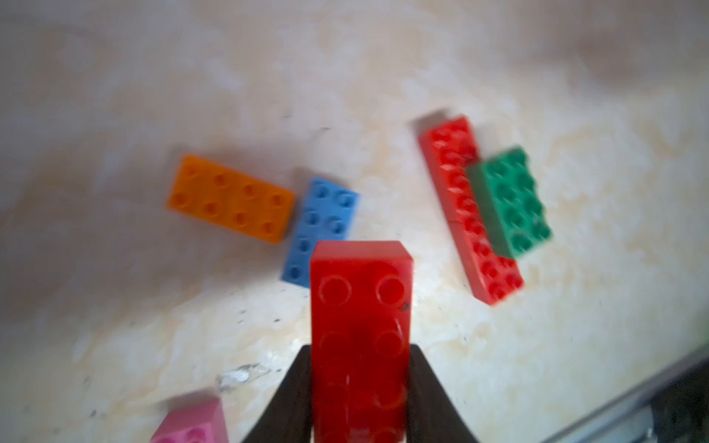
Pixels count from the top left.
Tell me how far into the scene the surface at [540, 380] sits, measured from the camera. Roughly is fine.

Approximately 0.21 m

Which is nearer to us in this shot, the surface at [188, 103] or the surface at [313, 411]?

The surface at [313, 411]

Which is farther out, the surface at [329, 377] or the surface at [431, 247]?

The surface at [431, 247]

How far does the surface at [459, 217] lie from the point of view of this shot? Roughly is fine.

Approximately 0.17 m

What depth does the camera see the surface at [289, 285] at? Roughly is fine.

Approximately 0.17 m

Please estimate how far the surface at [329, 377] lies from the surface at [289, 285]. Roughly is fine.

Approximately 0.10 m

